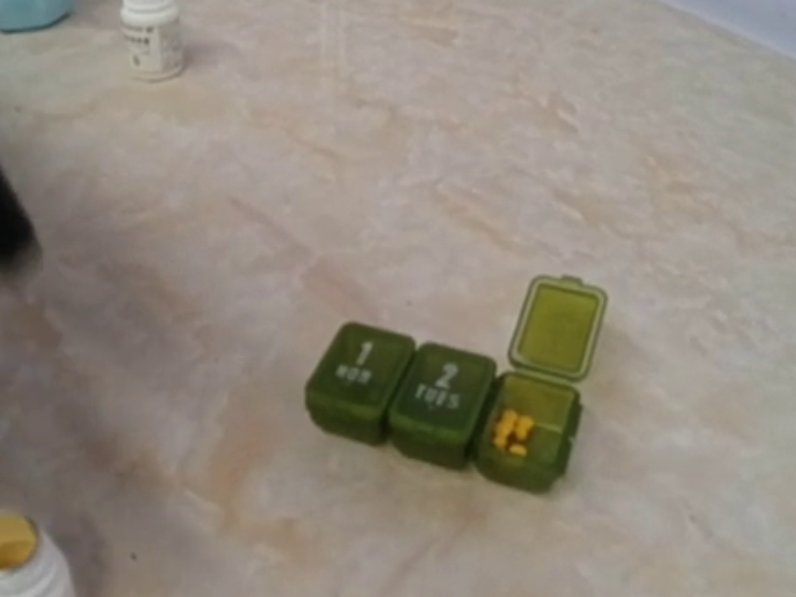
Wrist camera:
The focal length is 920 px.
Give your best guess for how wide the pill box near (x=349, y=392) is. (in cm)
2.9 centimeters
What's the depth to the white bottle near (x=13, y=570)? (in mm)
220 millimeters
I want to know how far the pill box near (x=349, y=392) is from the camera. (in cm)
30.1 centimeters
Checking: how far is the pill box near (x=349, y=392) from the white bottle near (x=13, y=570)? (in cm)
12.5 centimeters
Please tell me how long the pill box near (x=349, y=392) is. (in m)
0.040 meters
